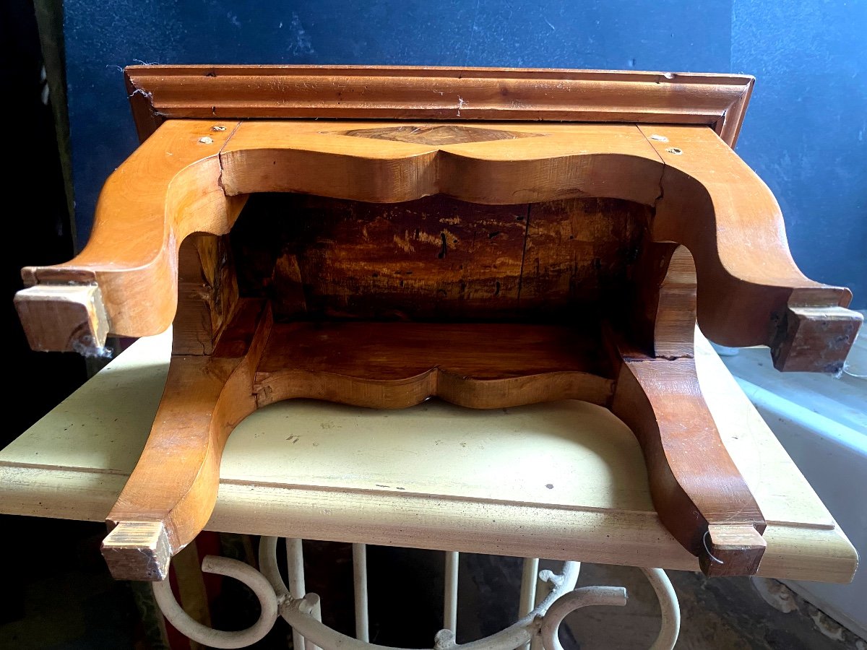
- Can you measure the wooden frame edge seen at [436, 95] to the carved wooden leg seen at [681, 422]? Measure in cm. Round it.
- They're about 23 centimeters apart.
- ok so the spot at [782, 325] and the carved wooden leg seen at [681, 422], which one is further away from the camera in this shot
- the carved wooden leg seen at [681, 422]
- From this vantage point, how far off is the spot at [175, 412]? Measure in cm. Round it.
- 46 centimeters from the camera.
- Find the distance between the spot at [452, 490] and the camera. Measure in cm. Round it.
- Close to 45 centimeters.
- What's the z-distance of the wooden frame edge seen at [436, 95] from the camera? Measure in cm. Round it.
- Maybe 46 centimeters.
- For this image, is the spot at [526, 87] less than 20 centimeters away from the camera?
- No.
